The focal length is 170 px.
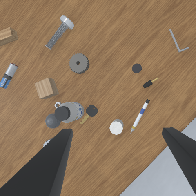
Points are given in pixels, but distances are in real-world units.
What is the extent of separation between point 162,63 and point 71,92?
0.232 meters

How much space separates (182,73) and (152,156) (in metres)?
0.204

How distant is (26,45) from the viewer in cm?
45.9

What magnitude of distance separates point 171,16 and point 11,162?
55.7cm

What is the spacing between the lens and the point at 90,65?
16.75 inches

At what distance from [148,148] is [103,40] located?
0.931 ft

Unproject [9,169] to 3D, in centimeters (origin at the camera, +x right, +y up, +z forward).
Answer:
(-24.8, -20.0, 46.2)

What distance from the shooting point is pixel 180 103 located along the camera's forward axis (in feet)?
1.266

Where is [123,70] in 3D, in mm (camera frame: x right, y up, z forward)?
(62, 67, 410)

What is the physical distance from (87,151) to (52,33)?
12.71 inches

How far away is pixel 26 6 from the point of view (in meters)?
0.462

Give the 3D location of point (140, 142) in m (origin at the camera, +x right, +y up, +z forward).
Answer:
(0.101, -0.105, 0.400)

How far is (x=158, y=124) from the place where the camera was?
39.4 centimetres

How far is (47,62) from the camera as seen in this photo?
44.7 cm

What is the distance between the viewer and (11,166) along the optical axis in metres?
0.461

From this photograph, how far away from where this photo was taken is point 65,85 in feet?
1.433

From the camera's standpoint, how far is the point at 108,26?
41.9 cm

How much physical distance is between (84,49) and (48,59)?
0.333 ft
